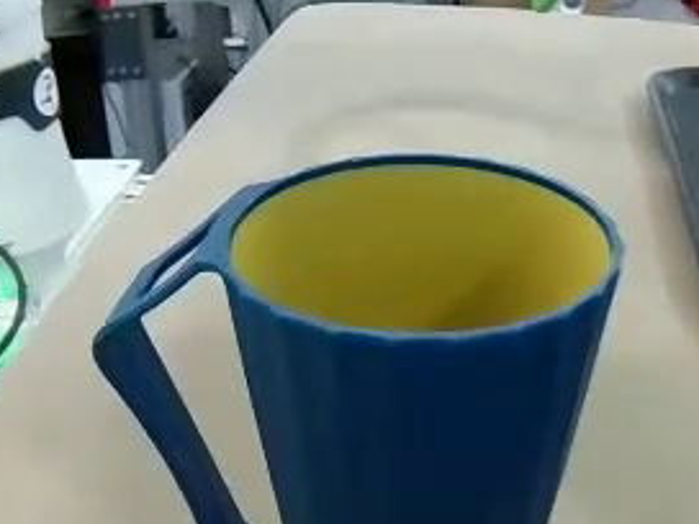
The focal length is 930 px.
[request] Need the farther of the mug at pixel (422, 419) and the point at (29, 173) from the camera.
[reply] point at (29, 173)
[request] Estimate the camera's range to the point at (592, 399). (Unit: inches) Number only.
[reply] 12.5
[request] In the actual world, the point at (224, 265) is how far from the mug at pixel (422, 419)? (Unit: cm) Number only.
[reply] 4.6
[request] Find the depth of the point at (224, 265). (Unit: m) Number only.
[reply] 0.170
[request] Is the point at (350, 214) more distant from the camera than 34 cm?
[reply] No.
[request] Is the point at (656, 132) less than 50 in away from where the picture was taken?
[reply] Yes.
